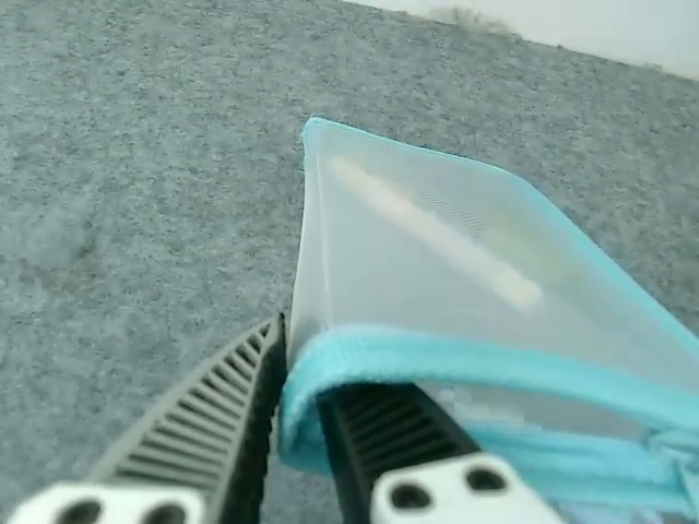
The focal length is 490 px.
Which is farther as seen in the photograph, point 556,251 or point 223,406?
point 556,251

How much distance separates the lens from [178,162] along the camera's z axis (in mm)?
270

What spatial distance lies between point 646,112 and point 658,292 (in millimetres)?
164

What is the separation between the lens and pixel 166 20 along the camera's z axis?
0.332 m

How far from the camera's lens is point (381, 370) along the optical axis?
0.335 feet

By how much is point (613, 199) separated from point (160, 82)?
28.9 cm

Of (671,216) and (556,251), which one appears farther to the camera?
(671,216)

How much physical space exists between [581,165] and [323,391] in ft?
0.926

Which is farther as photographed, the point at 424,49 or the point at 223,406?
the point at 424,49

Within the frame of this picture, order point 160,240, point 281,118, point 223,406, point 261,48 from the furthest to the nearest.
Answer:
point 261,48 > point 281,118 > point 160,240 > point 223,406

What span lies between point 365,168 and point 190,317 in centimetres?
11.8

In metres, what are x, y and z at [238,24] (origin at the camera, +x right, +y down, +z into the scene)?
(-0.076, -0.165, 0.342)

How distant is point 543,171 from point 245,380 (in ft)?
0.874

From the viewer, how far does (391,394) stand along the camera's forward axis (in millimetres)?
104

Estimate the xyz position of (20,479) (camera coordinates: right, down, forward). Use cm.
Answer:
(-12.0, 7.8, 17.9)

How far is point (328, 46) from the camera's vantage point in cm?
34.6

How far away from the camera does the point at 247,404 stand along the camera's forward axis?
0.098m

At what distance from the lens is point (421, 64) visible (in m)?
0.352

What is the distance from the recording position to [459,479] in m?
0.076

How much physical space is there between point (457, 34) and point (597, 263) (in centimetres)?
21.7

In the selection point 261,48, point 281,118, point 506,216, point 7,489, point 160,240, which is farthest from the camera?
point 261,48

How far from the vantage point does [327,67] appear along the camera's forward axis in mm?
334

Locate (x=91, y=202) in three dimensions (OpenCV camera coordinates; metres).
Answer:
(-0.129, -0.031, 0.248)
